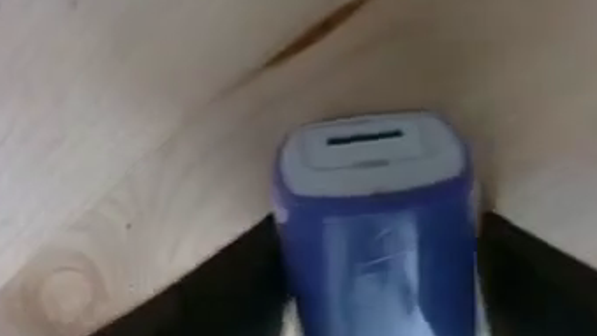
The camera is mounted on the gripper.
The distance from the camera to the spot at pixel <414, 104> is 0.096 m.
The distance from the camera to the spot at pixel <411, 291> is 0.084 m.
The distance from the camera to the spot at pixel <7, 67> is 0.097 m.
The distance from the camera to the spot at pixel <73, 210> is 0.111 m.
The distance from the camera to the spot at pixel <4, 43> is 0.095 m.
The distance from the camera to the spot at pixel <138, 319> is 0.066 m.
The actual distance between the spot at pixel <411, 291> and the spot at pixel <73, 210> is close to 0.066 m.
